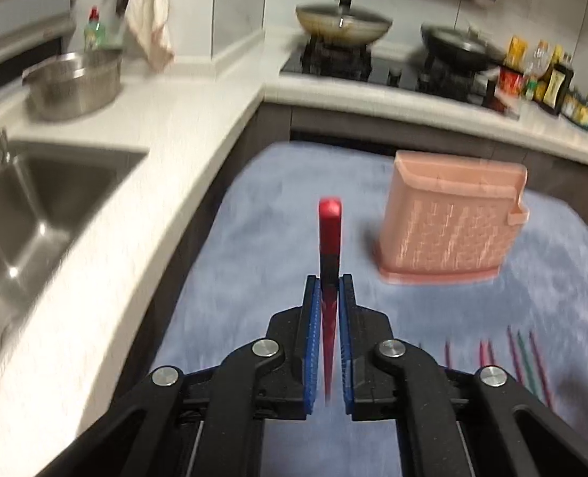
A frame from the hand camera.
Could you estimate how far the pink perforated utensil holder at pixel column 450, row 227 is from the camera? I need it in inches. -> 13.3
The blue cloth at pixel column 568, row 279 and the spot at column 327, row 438: which one is nearer to the camera? -> spot at column 327, row 438
whats closer to the camera the spot at column 139, row 163 or the spot at column 470, row 399 -> spot at column 470, row 399
Tell me which of the spot at column 581, row 215 and the spot at column 377, row 314 is more distant from the lens. -> spot at column 581, row 215
Distance of the spot at column 327, row 438 relative to the blue cloth at pixel column 568, row 279? I need it in inches. -> 17.0
I'd like the distance from the camera to the spot at column 574, row 312. I need it in inches. -> 13.2
distance from the spot at column 574, row 312 to the pink perforated utensil holder at pixel column 450, row 227? I need it in inches. -> 10.2
